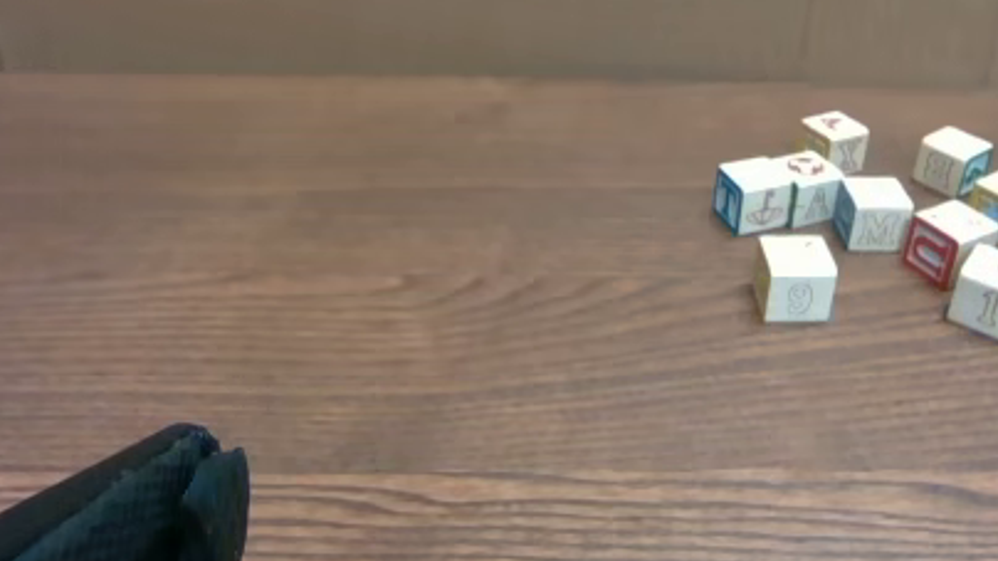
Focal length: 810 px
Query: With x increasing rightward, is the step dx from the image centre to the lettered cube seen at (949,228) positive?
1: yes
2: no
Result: 1
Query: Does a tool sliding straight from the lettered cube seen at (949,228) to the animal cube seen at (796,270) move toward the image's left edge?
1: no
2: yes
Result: 2
